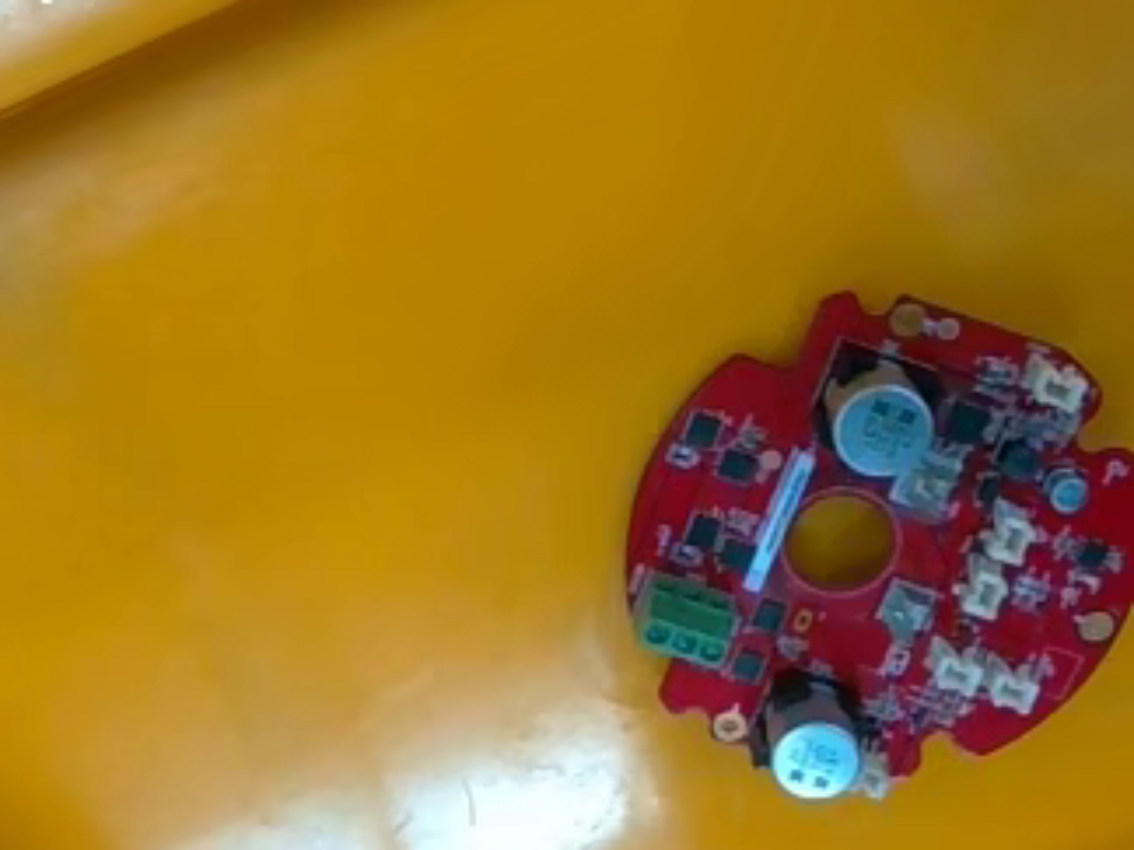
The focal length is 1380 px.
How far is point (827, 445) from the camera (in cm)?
23.5
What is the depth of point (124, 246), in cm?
21.9
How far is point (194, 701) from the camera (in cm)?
25.3
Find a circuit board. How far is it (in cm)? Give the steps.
Position in the image: (880, 547)
Edge pixels: (650, 465), (1119, 627)
Size in pixels = sqrt((1119 - 650)^2 + (627 - 465)^2) = 496 px
Physical size: about 9.0 cm
Depth = focal length * physical size / size in pixels = 1380 * 9.0 / 496 = 25.0 cm
